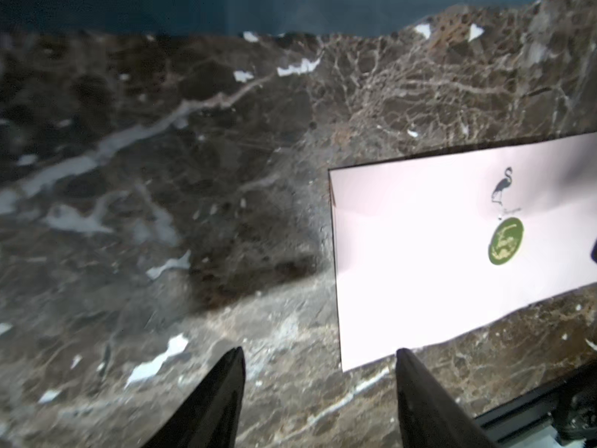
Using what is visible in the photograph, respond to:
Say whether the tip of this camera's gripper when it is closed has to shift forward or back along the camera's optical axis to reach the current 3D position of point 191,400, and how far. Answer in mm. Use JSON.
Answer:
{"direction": "back", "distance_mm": 24}

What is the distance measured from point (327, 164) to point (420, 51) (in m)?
0.062

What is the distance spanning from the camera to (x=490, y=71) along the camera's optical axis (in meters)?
0.116

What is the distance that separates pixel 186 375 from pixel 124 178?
3.52 inches

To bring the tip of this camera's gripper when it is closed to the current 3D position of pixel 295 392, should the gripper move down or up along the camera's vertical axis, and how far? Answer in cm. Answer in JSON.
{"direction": "down", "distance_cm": 4.1}

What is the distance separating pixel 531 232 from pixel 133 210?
22.2 centimetres

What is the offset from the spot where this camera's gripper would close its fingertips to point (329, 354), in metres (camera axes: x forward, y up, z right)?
(0.047, -0.021, 0.012)

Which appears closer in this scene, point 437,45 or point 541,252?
point 437,45

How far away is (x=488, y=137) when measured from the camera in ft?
0.414

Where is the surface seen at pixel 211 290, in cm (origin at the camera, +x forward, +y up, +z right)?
(11.6, -2.8, -3.9)

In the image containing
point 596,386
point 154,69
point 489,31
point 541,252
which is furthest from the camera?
point 596,386

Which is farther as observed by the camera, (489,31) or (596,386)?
(596,386)

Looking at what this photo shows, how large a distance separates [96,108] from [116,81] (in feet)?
0.036

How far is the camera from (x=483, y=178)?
0.133 m

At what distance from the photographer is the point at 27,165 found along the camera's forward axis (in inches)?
3.50

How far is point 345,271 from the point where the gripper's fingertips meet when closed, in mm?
46

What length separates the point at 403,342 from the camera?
15.4cm

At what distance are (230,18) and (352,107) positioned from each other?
0.055 m

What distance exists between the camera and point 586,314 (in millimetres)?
197

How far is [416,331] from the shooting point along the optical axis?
0.154 m

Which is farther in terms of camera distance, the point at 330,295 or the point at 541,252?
the point at 541,252

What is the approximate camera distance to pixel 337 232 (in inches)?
4.82

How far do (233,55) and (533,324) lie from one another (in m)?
0.259

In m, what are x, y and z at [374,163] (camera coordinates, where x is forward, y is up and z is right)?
(0.116, 0.027, 0.036)

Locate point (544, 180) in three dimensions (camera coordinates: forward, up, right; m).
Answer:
(0.144, 0.025, 0.152)

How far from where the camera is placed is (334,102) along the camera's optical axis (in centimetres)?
10.4

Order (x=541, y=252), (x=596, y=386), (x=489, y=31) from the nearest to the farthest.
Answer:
(x=489, y=31) < (x=541, y=252) < (x=596, y=386)
